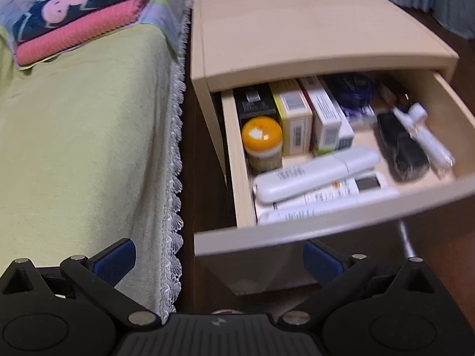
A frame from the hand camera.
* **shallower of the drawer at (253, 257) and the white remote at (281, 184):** drawer
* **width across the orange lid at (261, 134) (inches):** 1.7
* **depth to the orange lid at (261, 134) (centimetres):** 26.7
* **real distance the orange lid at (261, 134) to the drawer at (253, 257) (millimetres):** 145
